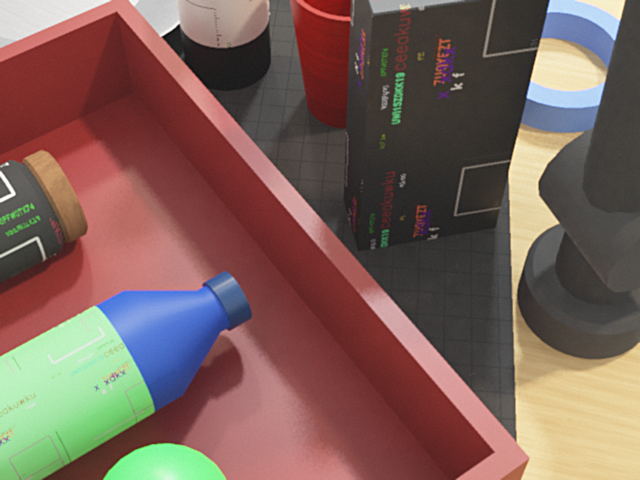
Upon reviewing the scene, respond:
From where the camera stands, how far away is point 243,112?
0.686 m

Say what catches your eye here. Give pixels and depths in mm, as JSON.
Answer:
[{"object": "jar", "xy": [35, 213], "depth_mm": 567}]

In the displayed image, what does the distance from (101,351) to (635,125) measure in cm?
27.2

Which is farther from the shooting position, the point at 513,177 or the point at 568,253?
the point at 513,177

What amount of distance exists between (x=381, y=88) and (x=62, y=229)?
0.674 ft

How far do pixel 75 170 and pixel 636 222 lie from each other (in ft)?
1.148

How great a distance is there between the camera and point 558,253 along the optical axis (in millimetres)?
567

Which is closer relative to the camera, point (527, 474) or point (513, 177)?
point (527, 474)

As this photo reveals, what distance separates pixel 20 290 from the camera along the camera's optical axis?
0.598 meters

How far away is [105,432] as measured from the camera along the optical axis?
510 millimetres

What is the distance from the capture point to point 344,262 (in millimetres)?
523

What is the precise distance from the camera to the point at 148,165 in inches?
25.75

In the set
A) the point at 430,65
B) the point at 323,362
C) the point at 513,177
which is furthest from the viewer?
the point at 513,177

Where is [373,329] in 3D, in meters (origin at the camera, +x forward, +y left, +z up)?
(0.519, -0.027, -0.045)

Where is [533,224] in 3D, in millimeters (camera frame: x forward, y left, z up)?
(633, -132, 10)

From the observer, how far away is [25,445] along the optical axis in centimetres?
48.6

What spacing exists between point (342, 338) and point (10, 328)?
0.190 metres

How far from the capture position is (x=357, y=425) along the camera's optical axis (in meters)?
0.548
